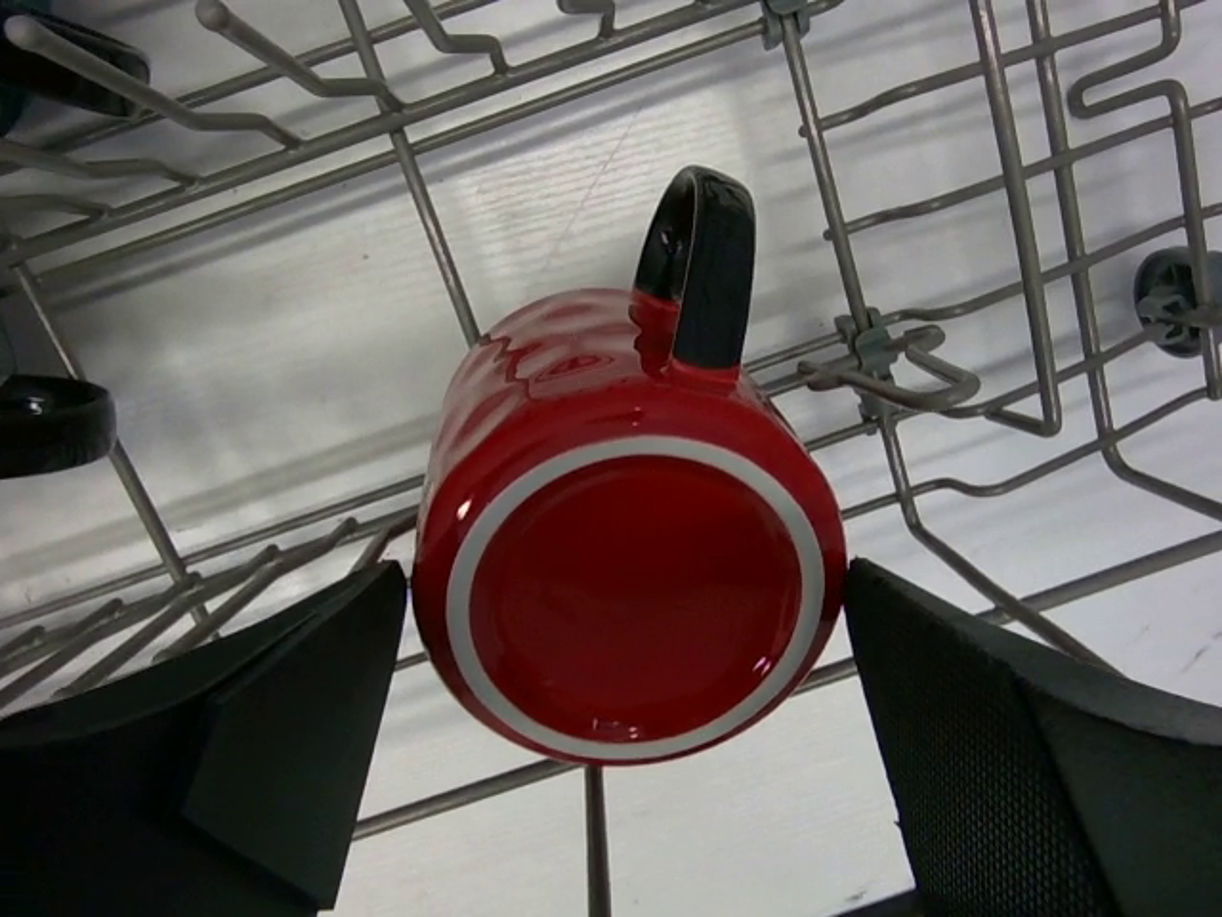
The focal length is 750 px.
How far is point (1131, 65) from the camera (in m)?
0.238
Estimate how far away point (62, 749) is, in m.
0.062
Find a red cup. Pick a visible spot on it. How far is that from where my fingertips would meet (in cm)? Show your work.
Where the fingertips would meet: at (619, 560), depth ≈ 14.9 cm
Red cup: at (631, 554), depth ≈ 13.5 cm
Ahead = object depth − fingertip depth = 13.5 − 14.9 = -1.4 cm
Right of the fingertips ≈ 0.2 cm
Down from the fingertips ≈ -0.3 cm
Total distance = √(ahead² + right² + down²) = √((-1.4)² + 0.2² + (-0.3)²) = 1.4 cm
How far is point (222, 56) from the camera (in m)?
0.220
